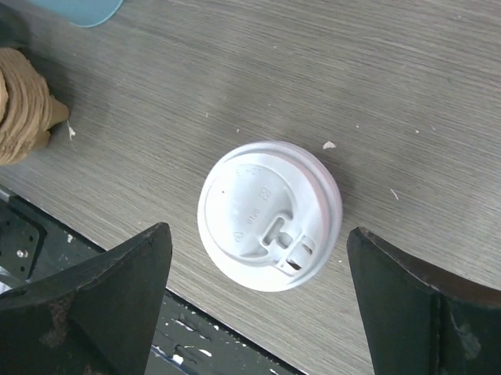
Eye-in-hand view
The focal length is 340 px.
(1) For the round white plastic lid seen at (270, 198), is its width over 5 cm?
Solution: yes
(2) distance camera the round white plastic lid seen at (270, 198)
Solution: 189 mm
